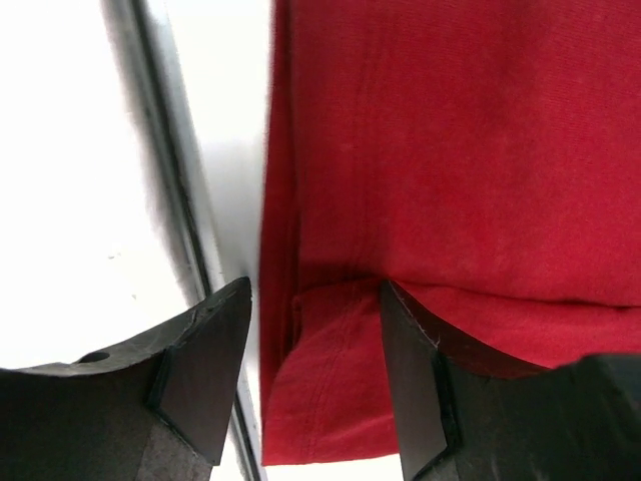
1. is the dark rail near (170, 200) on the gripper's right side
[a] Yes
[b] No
[b]
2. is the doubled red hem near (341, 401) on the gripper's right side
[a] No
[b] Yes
[b]
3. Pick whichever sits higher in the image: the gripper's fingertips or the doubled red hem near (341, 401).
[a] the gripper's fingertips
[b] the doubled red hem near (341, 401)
[a]
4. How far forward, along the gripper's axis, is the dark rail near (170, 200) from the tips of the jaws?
0.008 meters
